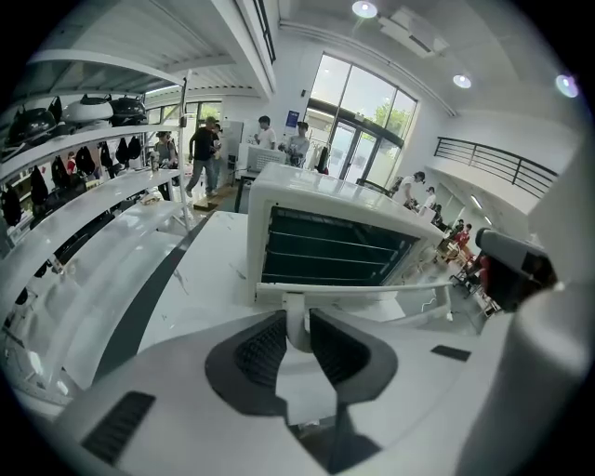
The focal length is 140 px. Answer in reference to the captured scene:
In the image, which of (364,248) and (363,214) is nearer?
(363,214)

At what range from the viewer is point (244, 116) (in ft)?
10.424

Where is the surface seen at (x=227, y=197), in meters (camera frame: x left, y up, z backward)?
(1.557, 0.962, -2.950)

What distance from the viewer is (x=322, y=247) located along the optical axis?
10.37 inches

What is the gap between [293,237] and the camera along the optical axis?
0.238m

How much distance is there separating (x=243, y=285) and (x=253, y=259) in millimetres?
166

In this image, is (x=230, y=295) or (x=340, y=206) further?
(x=230, y=295)

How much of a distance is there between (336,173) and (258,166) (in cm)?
380.5

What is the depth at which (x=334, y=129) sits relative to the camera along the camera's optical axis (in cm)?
367.6

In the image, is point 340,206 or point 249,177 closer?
point 340,206

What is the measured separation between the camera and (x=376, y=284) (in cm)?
35.7

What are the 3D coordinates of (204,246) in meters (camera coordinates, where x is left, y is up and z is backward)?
(0.300, -0.024, -0.412)

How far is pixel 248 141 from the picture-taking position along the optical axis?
3534mm

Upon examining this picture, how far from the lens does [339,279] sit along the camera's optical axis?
0.374 metres

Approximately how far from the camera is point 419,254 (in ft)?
0.863

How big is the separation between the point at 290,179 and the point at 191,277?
0.343 metres

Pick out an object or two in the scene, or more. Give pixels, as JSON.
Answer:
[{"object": "handle", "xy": [297, 324]}]

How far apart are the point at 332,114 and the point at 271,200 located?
5.135m
